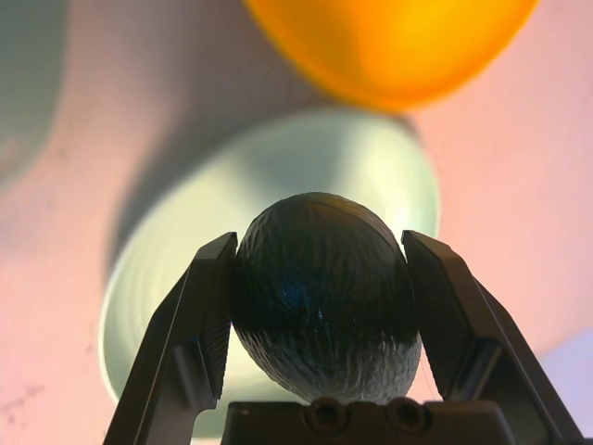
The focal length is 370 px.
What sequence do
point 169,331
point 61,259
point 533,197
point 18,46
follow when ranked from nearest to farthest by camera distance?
point 169,331
point 18,46
point 61,259
point 533,197

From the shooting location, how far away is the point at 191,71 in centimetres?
13.8

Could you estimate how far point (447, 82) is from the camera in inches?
7.38

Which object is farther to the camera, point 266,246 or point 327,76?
point 327,76

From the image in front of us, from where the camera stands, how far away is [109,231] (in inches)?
5.88

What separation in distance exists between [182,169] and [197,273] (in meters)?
0.07

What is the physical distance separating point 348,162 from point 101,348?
150 millimetres

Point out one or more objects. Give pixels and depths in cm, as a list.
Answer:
- dark green avocado (321, 297): 9.2 cm
- mint green plate (184, 242): 17.0 cm

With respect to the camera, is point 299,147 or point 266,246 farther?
point 299,147

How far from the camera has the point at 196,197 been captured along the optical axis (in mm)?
162

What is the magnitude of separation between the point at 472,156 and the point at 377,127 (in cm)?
9.6

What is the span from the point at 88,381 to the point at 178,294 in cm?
12.7

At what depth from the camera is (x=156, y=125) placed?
14.0cm

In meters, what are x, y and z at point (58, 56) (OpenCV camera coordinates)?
(-0.074, -0.053, 0.115)

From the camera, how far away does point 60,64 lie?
11.6 cm

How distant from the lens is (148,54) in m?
0.13

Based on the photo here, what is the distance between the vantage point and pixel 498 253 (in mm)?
327

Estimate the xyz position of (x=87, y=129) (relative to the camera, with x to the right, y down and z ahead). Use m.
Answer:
(-0.072, -0.033, 0.128)
